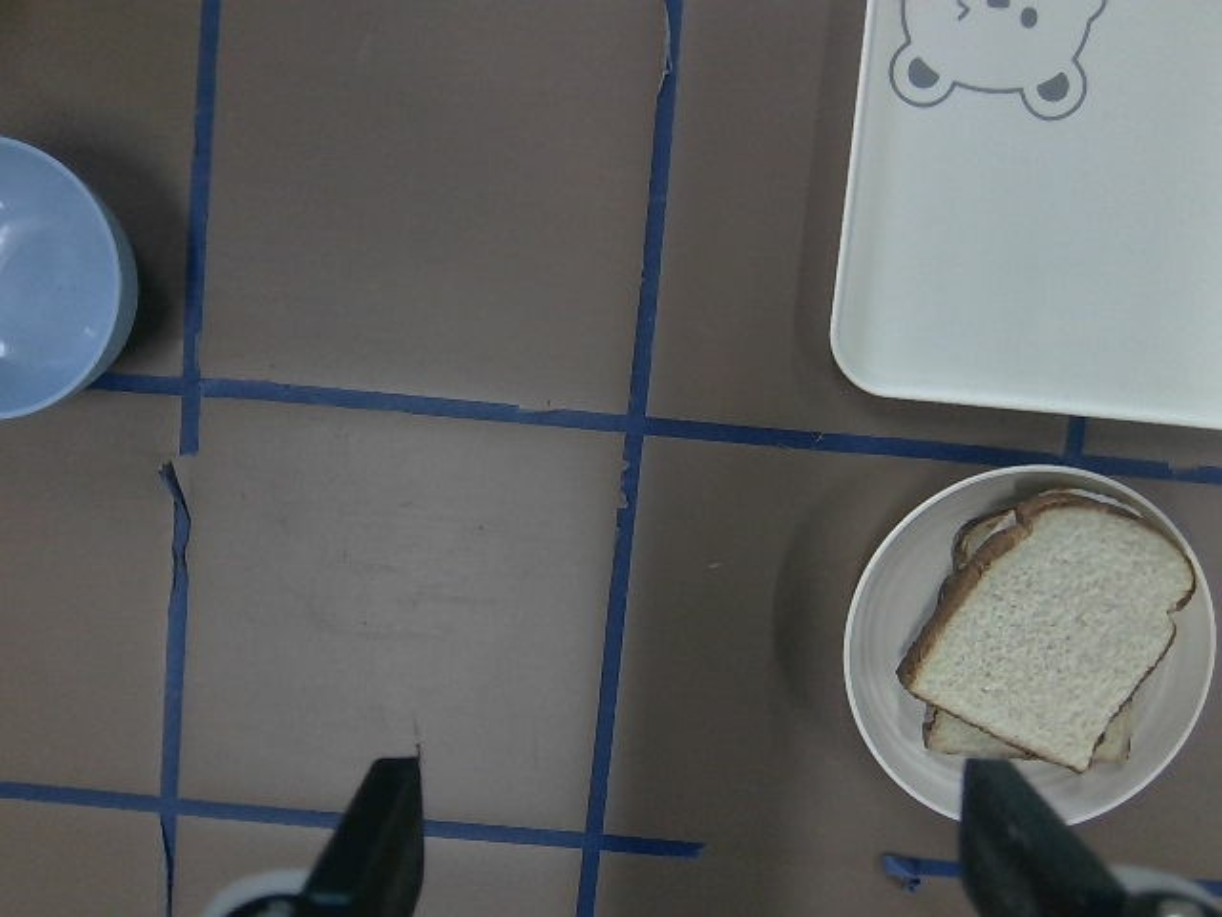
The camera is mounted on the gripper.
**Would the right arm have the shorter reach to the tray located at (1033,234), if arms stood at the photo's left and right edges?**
yes

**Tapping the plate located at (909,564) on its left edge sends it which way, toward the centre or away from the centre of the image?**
away from the centre

